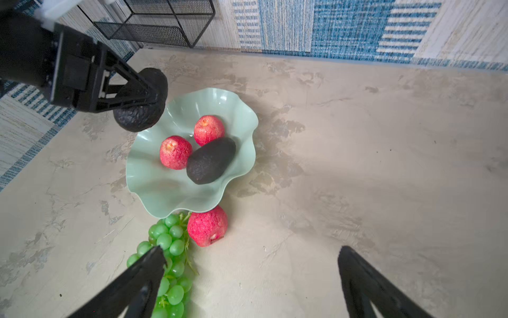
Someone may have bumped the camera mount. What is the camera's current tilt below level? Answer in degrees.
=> 58
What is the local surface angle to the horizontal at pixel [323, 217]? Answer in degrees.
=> 0
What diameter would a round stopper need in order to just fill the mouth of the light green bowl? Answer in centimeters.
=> 21.1
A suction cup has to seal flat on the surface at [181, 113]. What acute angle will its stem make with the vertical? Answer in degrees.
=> 52
